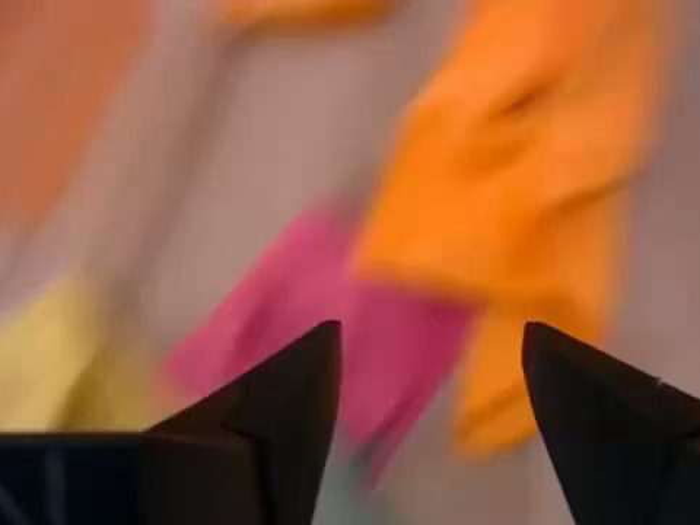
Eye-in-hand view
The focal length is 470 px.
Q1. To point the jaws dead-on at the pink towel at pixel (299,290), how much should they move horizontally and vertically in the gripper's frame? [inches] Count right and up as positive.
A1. -2.9, -2.3

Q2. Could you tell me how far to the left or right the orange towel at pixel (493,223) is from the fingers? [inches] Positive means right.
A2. 1.9

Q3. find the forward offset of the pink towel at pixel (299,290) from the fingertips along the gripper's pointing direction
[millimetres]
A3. 173

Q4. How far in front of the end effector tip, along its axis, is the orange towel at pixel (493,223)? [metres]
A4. 0.188

